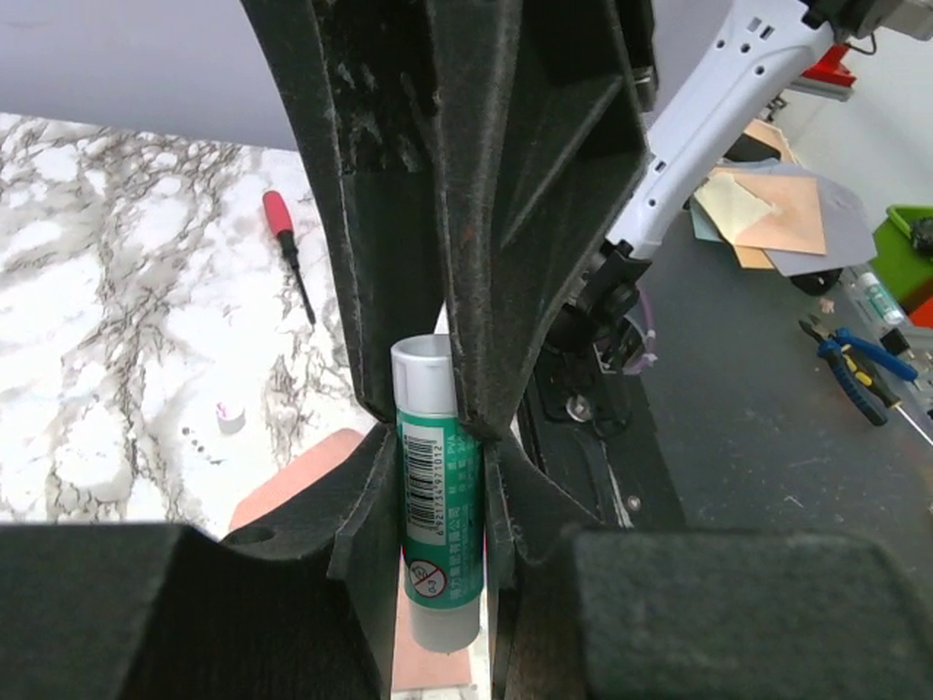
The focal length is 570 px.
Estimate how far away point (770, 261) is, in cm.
73.7
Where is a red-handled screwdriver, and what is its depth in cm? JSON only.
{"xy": [277, 212], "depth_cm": 57.4}
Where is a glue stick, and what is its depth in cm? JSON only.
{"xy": [439, 575], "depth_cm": 4.3}
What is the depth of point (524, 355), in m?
0.123
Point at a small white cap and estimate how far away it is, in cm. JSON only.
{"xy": [423, 368], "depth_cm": 11.5}
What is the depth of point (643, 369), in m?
0.596
